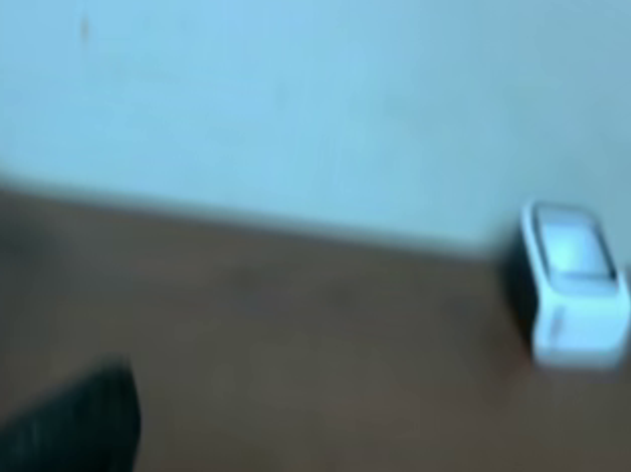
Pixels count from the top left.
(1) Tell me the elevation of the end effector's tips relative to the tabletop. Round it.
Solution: 30cm
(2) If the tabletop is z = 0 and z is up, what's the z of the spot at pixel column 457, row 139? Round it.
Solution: 12cm
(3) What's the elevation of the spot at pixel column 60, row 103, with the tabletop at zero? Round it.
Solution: 8cm
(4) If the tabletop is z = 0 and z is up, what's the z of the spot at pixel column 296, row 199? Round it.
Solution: 2cm
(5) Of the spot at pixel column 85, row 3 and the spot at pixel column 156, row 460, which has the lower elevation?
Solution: the spot at pixel column 156, row 460
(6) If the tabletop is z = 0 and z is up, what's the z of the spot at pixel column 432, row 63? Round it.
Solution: 19cm
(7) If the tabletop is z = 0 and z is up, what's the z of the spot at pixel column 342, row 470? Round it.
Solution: 0cm
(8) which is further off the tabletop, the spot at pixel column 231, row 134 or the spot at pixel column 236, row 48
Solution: the spot at pixel column 236, row 48
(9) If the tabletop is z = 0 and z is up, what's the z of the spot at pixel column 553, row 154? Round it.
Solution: 12cm
